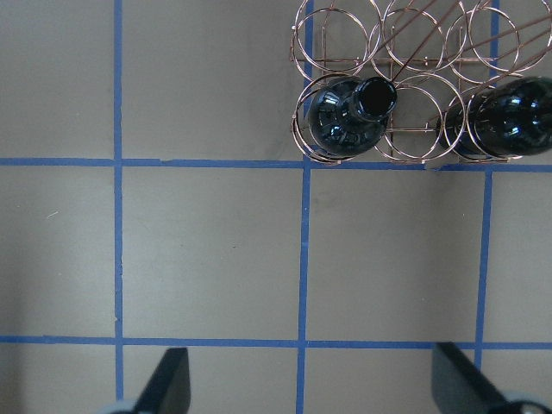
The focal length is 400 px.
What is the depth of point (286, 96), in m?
0.51
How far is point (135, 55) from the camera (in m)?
0.51
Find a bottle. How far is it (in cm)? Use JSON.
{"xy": [341, 129], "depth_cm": 33.8}
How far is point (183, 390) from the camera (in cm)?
13.6
